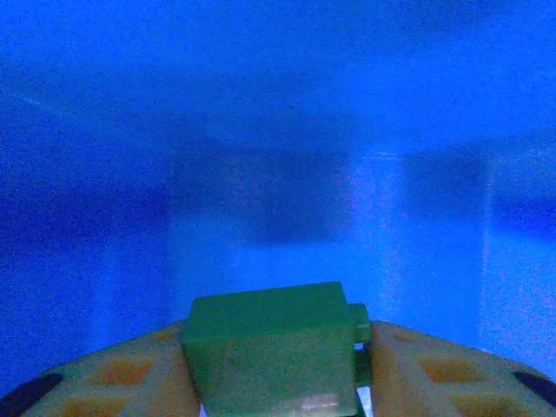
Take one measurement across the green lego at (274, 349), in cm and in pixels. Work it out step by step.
Actual span ≈ 4.0 cm
Edge pixels: (182, 349), (355, 349)
Apparent span = 355 − 182 = 173 px
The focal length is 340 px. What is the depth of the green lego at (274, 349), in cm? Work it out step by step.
Distance = focal length × actual span / apparent span = 340 × 4.0 / 173 = 7.9 cm
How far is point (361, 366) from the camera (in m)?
0.088
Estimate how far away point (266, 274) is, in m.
0.137
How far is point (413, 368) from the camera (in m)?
0.064
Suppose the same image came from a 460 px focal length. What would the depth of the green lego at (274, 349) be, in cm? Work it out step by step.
Distance = focal length × actual span / apparent span = 460 × 4.0 / 173 = 10.6 cm
